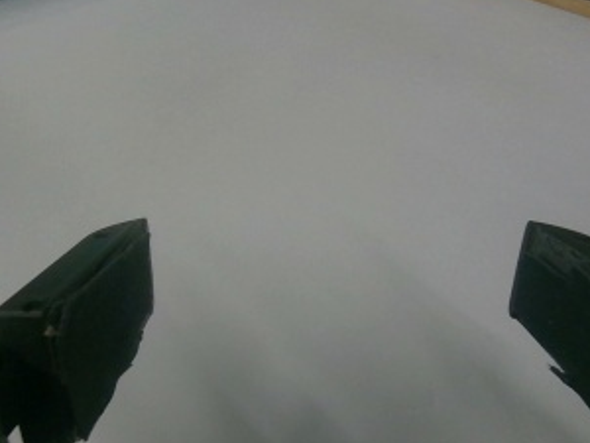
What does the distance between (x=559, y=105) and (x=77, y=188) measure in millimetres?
283

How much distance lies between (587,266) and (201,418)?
0.12m

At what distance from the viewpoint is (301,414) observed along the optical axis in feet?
0.47

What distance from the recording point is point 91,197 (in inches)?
8.00

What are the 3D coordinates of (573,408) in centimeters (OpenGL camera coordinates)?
(9.6, -6.4, -14.8)

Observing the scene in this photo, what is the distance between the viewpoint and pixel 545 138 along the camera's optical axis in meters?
0.24

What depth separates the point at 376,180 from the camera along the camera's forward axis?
218 millimetres

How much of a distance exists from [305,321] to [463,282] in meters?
0.07

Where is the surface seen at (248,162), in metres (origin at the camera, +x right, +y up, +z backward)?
(-0.024, 0.031, -0.223)

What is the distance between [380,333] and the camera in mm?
164

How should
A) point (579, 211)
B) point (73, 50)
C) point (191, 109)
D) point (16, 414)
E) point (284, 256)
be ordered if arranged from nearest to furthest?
point (16, 414), point (284, 256), point (579, 211), point (191, 109), point (73, 50)

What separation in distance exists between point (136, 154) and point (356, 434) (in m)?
0.17

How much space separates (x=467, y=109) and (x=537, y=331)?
20.6cm

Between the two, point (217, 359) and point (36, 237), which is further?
point (36, 237)

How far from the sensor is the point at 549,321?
8.1cm

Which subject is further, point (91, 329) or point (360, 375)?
point (360, 375)

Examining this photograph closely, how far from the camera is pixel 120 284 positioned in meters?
0.07

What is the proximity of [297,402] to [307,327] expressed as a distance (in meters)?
0.03

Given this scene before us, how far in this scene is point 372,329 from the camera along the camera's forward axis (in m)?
0.17

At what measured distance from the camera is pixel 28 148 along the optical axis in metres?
0.22

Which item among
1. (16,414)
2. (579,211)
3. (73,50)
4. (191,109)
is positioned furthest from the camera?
(73,50)

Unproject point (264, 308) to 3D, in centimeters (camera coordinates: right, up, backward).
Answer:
(-1.2, -3.4, -16.9)

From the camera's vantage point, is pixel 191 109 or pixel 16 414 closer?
pixel 16 414
